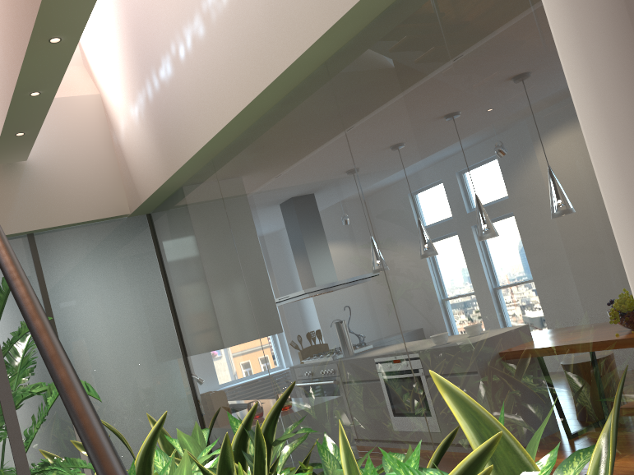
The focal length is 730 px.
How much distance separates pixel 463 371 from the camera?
2439mm

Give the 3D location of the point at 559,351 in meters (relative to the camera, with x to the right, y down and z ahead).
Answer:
(0.68, 0.32, 2.08)

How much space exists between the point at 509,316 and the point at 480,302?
0.39 ft

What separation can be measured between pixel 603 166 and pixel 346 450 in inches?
71.7

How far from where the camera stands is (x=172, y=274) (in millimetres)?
4644

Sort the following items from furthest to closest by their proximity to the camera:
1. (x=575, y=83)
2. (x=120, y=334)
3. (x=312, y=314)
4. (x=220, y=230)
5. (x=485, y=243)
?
(x=120, y=334), (x=220, y=230), (x=312, y=314), (x=485, y=243), (x=575, y=83)

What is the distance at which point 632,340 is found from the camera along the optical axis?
188 centimetres

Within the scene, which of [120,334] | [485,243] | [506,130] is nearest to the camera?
[506,130]

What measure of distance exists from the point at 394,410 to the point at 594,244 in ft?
3.88

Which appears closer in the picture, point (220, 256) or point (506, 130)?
point (506, 130)

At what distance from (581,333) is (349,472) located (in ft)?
2.83

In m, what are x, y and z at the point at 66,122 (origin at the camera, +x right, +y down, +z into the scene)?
(-1.59, -0.73, 4.59)

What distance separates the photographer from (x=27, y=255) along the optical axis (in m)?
4.38

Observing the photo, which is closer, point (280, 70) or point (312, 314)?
point (280, 70)

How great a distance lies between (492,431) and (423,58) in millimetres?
1213

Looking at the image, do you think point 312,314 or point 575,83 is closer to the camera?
point 575,83

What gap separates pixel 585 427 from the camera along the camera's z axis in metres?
2.05

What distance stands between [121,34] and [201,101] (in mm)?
1098

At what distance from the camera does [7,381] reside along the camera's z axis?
1.30 metres

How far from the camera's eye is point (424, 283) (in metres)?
2.53

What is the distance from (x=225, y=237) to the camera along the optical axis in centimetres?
384

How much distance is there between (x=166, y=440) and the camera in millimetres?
4116

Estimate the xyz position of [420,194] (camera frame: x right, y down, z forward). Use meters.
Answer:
(0.35, -0.14, 2.46)
